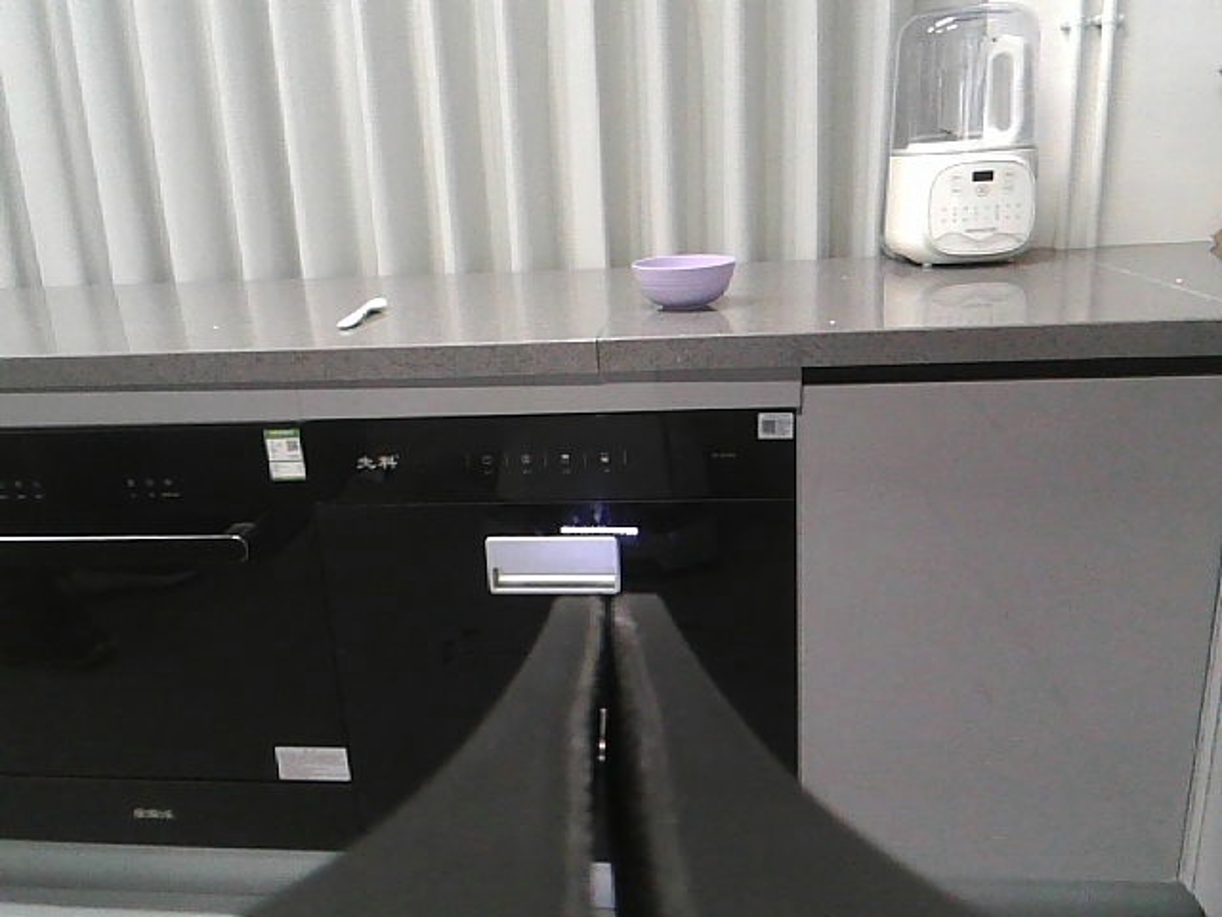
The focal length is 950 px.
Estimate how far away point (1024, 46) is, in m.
1.331
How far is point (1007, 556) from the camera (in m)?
1.080
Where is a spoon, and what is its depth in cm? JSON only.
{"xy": [375, 304], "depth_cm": 130.5}
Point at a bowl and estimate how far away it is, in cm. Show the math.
Pixel: (676, 281)
Edge pixels: (638, 281), (728, 281)
Apparent size = 728 - 638 = 90 px
Physical size ≈ 11.1 cm
Depth = focal length · physical size / apparent size = 950 · 11.1 / 90 = 117.2 cm
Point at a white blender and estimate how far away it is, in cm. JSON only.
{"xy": [961, 170], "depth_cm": 135.3}
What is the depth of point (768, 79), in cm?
156.6
